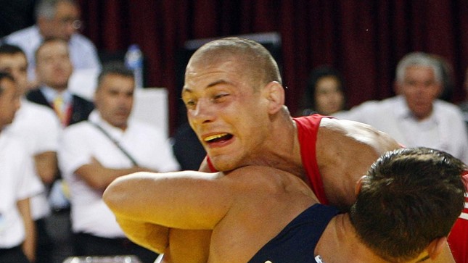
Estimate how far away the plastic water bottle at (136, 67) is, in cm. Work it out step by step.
Opposite edges: (136, 44), (136, 87)
Physical size ≈ 25.0 cm
Apparent size = 87 − 44 = 43 px
Focal length ≈ 2610 px
Depth = focal length × physical size ÷ apparent size = 2610 × 25.0 ÷ 43 = 1517.4 cm
